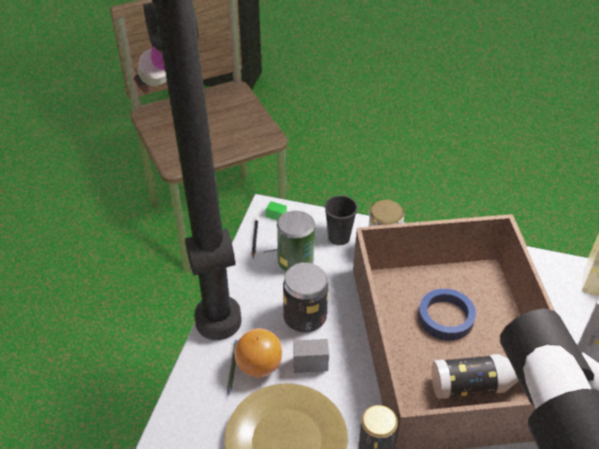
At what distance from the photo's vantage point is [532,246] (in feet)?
9.125

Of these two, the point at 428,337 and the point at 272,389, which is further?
the point at 428,337

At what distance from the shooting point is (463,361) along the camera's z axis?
1250 millimetres

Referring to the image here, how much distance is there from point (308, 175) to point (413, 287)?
5.445 ft

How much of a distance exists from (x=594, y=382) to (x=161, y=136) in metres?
1.885

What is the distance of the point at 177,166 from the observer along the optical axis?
2.399 m

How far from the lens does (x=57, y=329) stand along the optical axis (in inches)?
98.79

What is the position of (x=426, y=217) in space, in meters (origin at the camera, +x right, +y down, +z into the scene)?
(0.490, -0.027, 2.888)

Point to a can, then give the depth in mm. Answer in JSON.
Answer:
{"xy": [295, 238], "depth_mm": 1395}

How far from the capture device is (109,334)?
249.6cm

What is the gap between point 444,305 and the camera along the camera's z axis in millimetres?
1412

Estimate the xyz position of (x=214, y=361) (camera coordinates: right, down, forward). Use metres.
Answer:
(-0.150, 0.243, 1.326)

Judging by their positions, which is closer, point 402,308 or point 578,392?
point 578,392

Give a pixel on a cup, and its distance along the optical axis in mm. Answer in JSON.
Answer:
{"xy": [340, 225], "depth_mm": 1472}

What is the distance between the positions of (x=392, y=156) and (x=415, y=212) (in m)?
0.342

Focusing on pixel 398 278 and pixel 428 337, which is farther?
pixel 398 278

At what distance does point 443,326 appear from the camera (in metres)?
1.346

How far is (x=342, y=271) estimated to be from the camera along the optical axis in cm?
147.4

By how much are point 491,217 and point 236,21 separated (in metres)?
1.439
